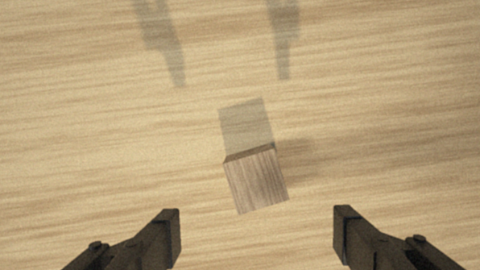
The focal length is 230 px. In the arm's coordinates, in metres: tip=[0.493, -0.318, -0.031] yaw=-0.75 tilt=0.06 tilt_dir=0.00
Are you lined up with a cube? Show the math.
Cube: at (254, 179)
Spot straight below the gripper: (252, 194)
Error right in the image ~ 0.003 m
Error up in the image ~ 0.013 m
Image right, in the arm's axes = (cos(yaw), sin(yaw)) = (cos(-0.75), sin(-0.75)) = (0.732, -0.682)
Image up, in the arm's axes = (-sin(yaw), cos(yaw)) = (0.682, 0.732)
Move = error right * image right + error up * image up = 0.003 * (0.732, -0.682) + 0.013 * (0.682, 0.732) = (0.011, 0.007) m
Goal = tip + move = (0.493, -0.318) + (0.011, 0.007) = (0.504, -0.311) m
Length of the move = sqrt(0.011**2 + 0.007**2) = 0.013 m
Lined up (within 0.02 m)? 0.013 < 0.02, so yes
